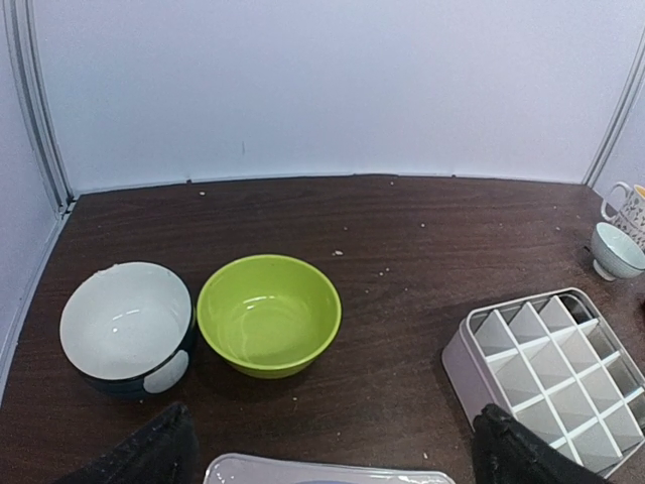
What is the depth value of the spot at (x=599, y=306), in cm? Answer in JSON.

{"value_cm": 37.6}

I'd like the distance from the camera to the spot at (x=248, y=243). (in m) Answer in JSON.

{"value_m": 0.384}

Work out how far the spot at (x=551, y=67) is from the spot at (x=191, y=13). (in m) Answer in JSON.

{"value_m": 0.638}

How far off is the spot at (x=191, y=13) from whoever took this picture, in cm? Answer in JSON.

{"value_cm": 34.0}

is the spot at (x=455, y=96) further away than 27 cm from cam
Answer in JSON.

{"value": true}

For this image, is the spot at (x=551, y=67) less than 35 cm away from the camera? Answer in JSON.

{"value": false}

